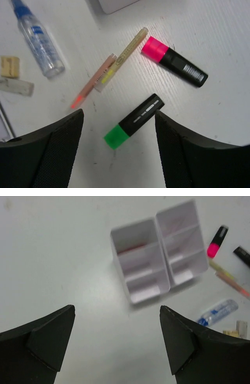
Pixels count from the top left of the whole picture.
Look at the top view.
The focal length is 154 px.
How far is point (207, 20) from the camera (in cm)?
23.2
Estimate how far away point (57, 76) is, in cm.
24.6
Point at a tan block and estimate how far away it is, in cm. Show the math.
Pixel: (10, 66)
Endpoints: (10, 56), (10, 78)
Span in the image = 78 − 56 = 22 px
True span ≈ 3.4 cm
Distance = focal length × true span ÷ span in the image = 154 × 3.4 ÷ 22 = 23.8 cm
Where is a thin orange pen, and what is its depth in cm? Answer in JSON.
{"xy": [93, 81], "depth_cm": 23.6}
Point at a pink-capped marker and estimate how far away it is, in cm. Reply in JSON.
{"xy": [173, 61], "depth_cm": 22.2}
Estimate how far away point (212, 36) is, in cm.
23.2
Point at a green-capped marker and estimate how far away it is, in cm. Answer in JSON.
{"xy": [134, 126], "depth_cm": 22.9}
